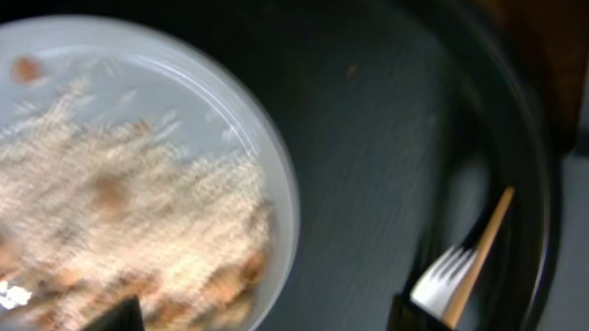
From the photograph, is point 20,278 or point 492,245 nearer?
point 20,278

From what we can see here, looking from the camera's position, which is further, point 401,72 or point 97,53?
point 401,72

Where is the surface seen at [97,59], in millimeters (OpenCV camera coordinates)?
(-89, -48, 165)

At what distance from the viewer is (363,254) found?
22.3cm

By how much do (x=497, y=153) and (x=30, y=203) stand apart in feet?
0.811

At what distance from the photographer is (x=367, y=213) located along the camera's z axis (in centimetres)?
21.7

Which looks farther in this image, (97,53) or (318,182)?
(318,182)

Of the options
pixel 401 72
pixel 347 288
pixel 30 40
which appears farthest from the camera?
pixel 347 288

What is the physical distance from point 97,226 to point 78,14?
96 millimetres

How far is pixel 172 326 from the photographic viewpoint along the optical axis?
198mm

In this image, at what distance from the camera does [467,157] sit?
221 mm

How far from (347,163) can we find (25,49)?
0.161 m

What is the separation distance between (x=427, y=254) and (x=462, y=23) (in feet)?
0.426

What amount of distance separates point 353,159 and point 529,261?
0.129m

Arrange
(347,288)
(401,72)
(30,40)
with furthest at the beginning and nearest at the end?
(347,288)
(401,72)
(30,40)

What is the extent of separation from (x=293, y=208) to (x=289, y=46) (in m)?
0.080

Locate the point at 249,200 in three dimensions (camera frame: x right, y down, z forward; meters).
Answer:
(-0.024, 0.018, 0.194)

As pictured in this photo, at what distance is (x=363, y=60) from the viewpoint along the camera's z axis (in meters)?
0.197

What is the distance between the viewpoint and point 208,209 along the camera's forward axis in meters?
0.186

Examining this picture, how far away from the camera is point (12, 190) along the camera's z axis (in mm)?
162

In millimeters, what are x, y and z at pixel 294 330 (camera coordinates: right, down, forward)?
(0, 102, 227)

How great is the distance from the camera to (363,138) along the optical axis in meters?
0.206

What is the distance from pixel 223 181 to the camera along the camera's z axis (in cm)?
18.9
